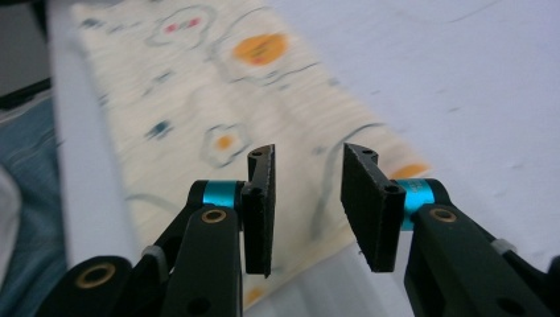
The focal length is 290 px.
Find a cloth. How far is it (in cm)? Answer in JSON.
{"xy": [217, 86], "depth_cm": 20.4}
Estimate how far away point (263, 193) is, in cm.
7.3
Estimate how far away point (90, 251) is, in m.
0.154
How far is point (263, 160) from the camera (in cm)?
9.3
